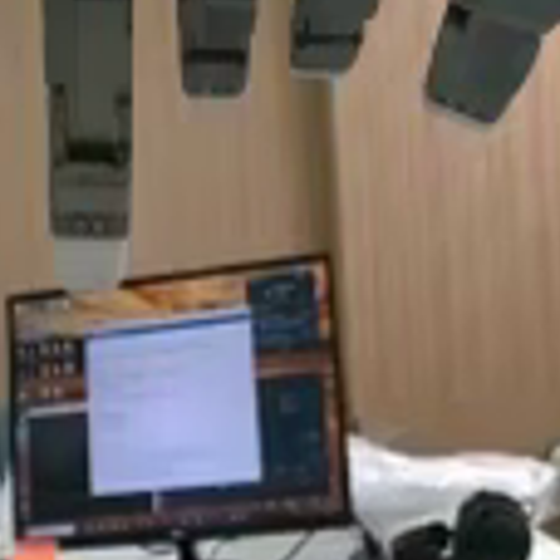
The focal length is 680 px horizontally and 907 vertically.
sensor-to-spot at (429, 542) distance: 1.07 metres.
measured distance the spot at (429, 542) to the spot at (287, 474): 0.24 metres.
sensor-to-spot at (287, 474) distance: 1.03 metres.
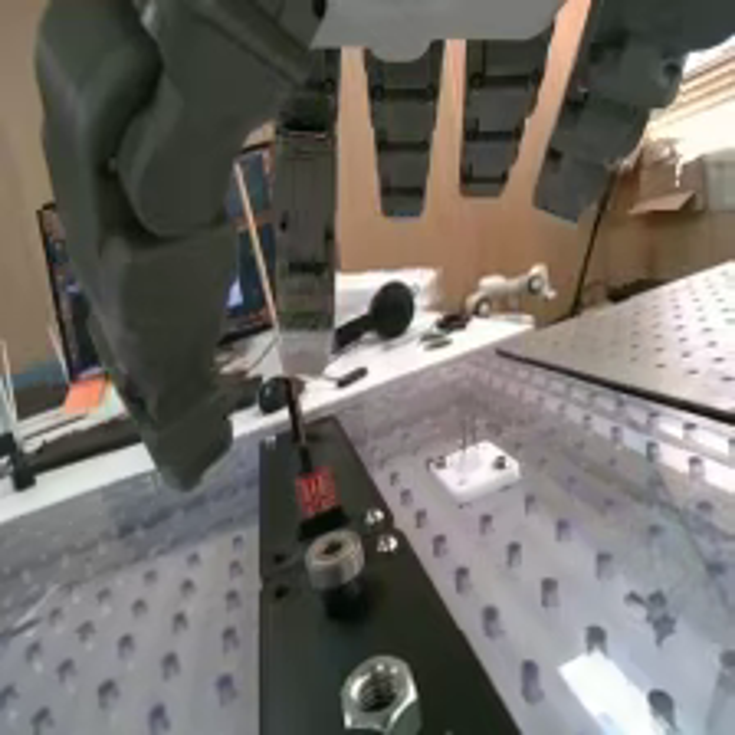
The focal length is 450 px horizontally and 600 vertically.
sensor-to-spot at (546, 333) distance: 0.49 metres.
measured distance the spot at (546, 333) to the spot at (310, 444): 0.29 metres.
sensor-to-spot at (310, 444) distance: 0.35 metres.
